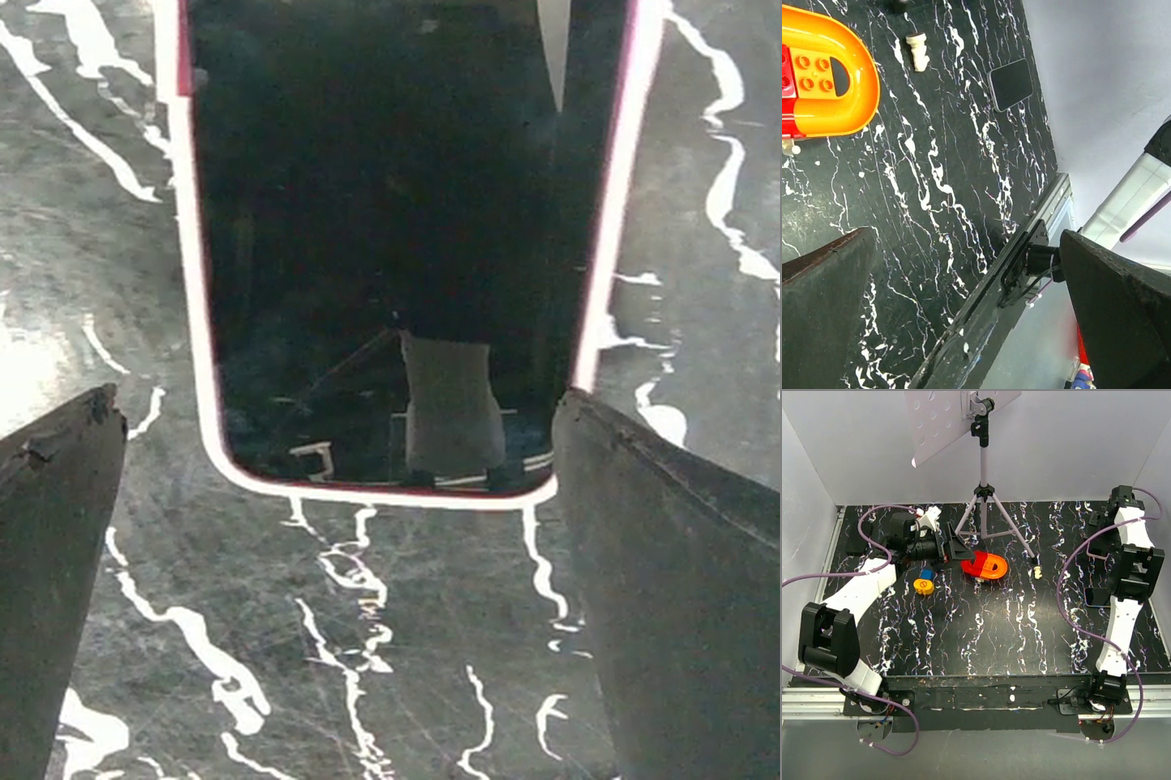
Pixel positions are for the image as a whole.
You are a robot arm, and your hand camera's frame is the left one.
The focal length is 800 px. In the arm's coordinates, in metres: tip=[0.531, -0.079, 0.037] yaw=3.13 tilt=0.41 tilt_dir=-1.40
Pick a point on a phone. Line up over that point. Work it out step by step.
Phone: pixel (404, 147)
Going straight down, the gripper lands at: (338, 382)
Gap right in the picture: about 0.010 m
Gap up in the picture: about 0.047 m
Picture right, in the arm's axes = (cos(yaw), sin(yaw)) = (cos(3.13), sin(3.13)) = (-1.000, 0.012)
Picture up, in the arm's axes = (-sin(yaw), cos(yaw)) = (-0.012, -1.000)
Move = gap right * picture right + gap up * picture up = 0.010 * (-1.000, 0.012) + 0.047 * (-0.012, -1.000) = (-0.011, -0.047) m
Goal = tip + move = (0.531, -0.079) + (-0.011, -0.047) = (0.520, -0.126) m
Distance to move = sqrt((-0.011)^2 + (-0.047)^2) = 0.048 m
Lined up to begin with (within 0.02 m)? 0.048 >= 0.02, so no
